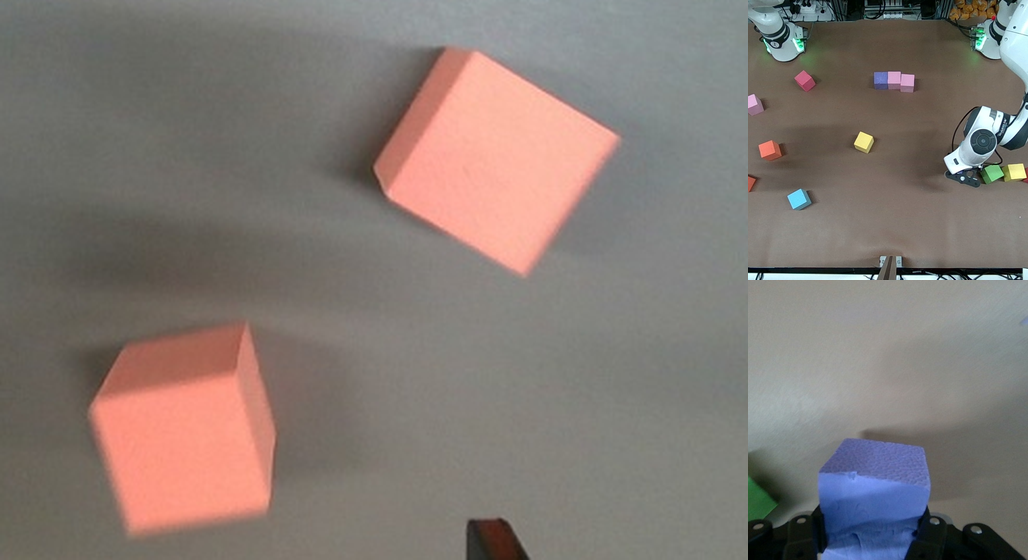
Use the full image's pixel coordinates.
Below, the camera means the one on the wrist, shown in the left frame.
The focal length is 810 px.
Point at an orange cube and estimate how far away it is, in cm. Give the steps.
Location: (181, 427)
Edges: (165, 339), (203, 524)
Span in pixels = √((203 - 165)² + (524 - 339)²) = 189 px
Actual span ≈ 8.1 cm
Distance = focal length · actual span / span in pixels = 810 · 8.1 / 189 = 34.7 cm
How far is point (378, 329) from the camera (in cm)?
36.6
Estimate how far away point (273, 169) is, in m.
0.349
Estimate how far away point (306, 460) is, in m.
0.385
